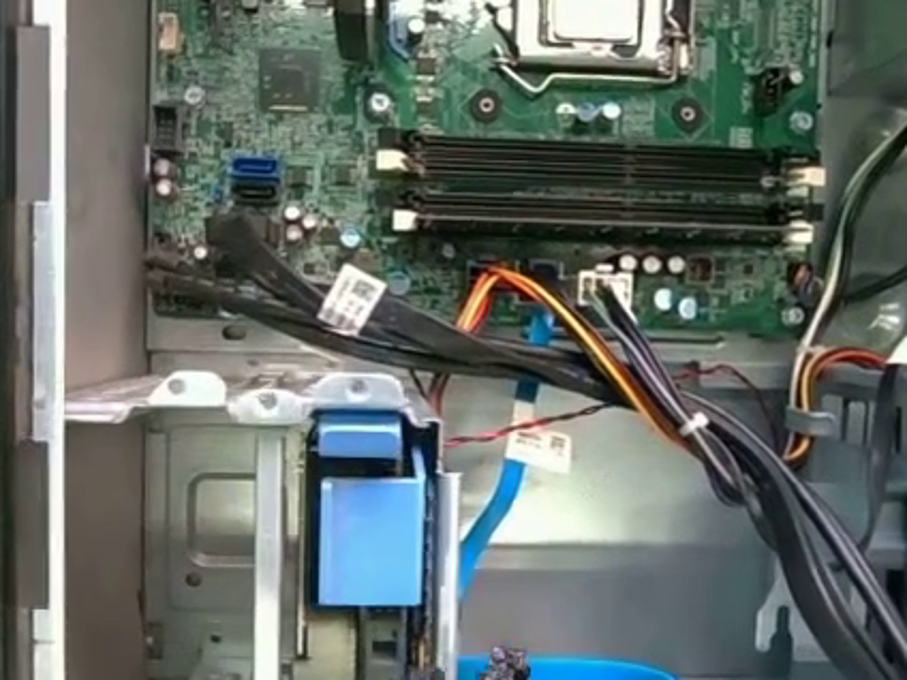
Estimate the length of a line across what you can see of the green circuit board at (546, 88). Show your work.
Physical size ~ 24.2 cm
Edges: (154, 79), (815, 95)
Size in the image = sqrt((815 - 154)**2 + (95 - 79)**2) = 661 px
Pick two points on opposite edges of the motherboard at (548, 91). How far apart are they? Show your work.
Physical size ~ 24.3 cm
Edges: (153, 88), (818, 94)
Size in the image = sqrt((818 - 153)**2 + (94 - 88)**2) = 665 px
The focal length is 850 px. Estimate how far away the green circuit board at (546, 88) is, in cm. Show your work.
Depth = focal length * physical size / size in the image = 850 * 24.2 / 661 = 31.1 cm
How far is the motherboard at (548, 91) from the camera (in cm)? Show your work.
Depth = focal length * physical size / size in the image = 850 * 24.3 / 665 = 31.1 cm
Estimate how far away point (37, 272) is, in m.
0.155
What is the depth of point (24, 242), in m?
0.154
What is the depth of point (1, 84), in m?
0.147
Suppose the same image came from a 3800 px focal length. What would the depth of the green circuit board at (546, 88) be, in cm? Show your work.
Depth = focal length * physical size / size in the image = 3800 * 24.2 / 661 = 139.1 cm
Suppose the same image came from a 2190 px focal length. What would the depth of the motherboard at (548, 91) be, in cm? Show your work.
Depth = focal length * physical size / size in the image = 2190 * 24.3 / 665 = 80.0 cm
